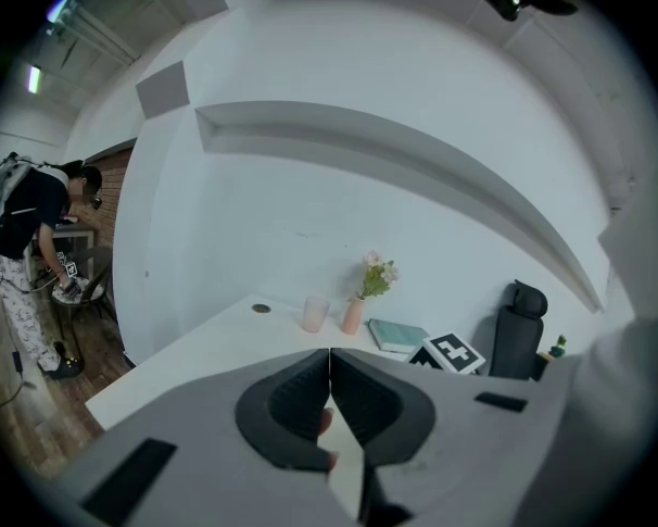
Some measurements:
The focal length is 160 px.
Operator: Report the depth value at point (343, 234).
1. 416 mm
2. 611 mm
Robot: 2
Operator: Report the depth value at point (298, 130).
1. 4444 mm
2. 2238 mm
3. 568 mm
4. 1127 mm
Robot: 3
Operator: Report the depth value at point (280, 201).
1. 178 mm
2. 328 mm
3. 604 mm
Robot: 3
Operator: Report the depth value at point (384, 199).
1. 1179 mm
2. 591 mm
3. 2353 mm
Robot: 2
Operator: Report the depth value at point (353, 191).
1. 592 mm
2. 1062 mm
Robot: 1
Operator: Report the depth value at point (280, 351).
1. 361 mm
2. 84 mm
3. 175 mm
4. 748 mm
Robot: 1
